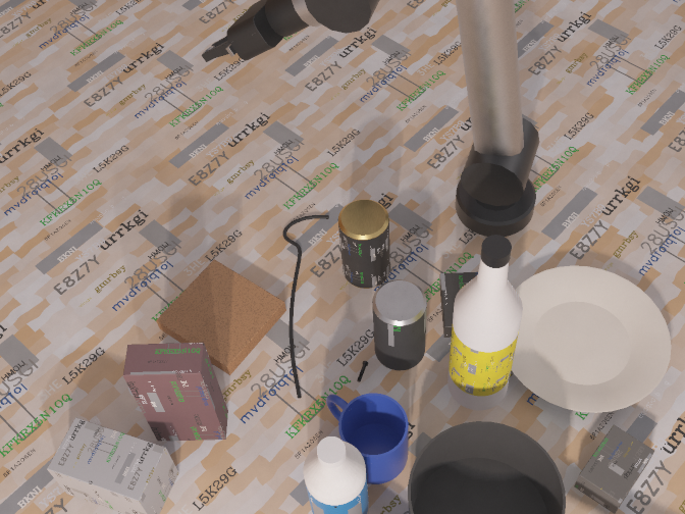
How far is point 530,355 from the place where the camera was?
1195mm

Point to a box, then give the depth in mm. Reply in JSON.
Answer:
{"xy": [113, 469], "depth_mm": 1059}

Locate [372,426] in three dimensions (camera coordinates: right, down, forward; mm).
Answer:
(37, 211, 1154)

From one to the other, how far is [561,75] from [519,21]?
142 mm

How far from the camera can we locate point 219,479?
3.706ft

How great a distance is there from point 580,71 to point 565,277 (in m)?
0.414

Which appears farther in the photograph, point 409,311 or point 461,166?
point 461,166

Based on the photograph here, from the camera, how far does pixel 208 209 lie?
137.1 centimetres

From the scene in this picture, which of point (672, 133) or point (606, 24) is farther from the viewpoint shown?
point (606, 24)

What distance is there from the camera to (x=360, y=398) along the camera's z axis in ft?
3.580

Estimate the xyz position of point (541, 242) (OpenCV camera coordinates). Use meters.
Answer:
(0.281, -0.021, 1.305)

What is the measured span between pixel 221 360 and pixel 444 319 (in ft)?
0.967

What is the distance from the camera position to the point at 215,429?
1135 mm

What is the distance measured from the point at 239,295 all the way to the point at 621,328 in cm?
50.9

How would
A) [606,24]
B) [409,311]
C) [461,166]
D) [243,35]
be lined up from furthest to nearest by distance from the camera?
[606,24] > [461,166] > [243,35] > [409,311]

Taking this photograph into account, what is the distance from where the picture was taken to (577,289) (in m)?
1.246

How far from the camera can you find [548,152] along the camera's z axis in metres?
1.398

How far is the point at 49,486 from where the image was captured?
113.6 cm
